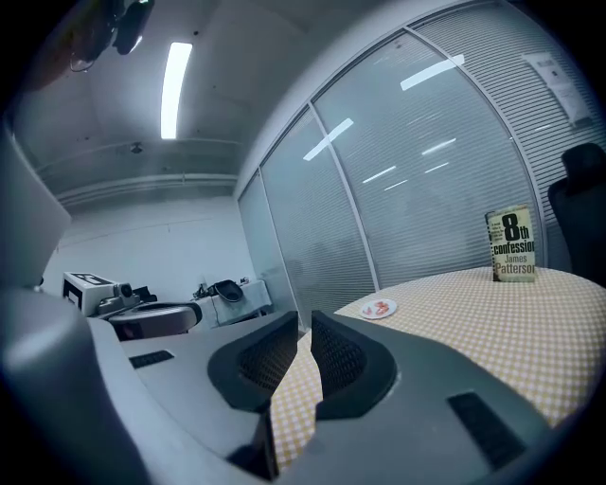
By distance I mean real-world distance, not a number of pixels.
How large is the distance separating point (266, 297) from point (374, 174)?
226.1 cm

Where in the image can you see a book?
(511, 246)

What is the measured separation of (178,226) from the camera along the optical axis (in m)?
2.02

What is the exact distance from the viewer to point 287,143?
1.34 metres

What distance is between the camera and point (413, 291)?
0.54 meters

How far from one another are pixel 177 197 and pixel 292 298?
269.6 cm

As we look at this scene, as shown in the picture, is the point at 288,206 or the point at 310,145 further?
the point at 288,206

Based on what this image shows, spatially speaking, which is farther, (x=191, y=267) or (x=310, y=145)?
(x=191, y=267)

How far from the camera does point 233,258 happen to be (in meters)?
2.41

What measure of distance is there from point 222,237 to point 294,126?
6.907 ft

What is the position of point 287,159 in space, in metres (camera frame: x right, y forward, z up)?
(-0.176, 1.385, 0.861)

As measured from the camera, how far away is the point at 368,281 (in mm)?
986

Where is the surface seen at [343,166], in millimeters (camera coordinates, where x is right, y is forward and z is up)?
(290, 971, 556)

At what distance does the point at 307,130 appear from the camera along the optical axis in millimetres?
1131

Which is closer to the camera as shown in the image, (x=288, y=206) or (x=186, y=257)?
(x=288, y=206)

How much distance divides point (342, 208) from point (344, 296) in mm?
734

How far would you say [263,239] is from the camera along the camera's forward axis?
2.01m

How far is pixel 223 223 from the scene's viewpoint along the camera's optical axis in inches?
96.17

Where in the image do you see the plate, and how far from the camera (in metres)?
[380,309], 0.502 metres
